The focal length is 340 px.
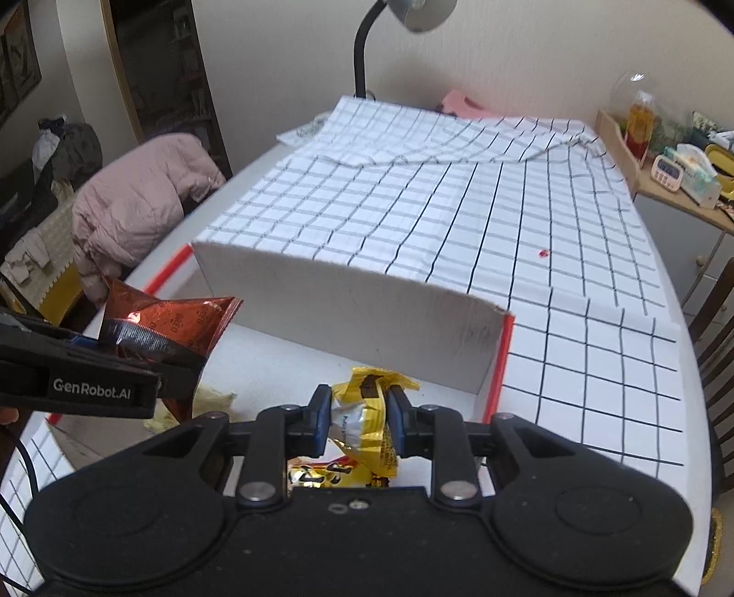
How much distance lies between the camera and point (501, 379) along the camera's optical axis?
0.174m

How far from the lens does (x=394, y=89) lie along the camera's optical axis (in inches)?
32.38

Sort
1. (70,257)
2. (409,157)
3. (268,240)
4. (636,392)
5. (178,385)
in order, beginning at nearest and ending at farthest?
(178,385) → (636,392) → (268,240) → (409,157) → (70,257)

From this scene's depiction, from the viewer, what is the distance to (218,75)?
0.903 metres

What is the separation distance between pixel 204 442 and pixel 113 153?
2202 millimetres

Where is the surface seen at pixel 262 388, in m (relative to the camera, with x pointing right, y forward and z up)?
(-0.090, 0.301, -0.070)

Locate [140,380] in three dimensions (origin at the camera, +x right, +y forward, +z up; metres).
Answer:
(-0.084, 0.110, -0.026)

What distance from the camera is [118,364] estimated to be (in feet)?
0.330

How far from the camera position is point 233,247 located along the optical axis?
0.882 ft

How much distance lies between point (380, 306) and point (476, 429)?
16.6 centimetres

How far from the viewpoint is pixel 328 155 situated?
60.7 cm

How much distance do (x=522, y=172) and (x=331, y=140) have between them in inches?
15.81

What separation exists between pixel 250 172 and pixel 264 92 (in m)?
0.543

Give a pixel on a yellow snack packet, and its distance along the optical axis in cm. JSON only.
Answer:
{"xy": [367, 413], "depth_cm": 12.7}

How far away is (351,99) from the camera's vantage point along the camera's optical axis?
2.352ft

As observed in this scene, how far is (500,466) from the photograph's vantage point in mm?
75

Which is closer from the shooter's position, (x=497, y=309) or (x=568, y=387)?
(x=497, y=309)

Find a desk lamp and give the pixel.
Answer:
[408, 18]

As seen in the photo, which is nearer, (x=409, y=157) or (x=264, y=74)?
(x=409, y=157)
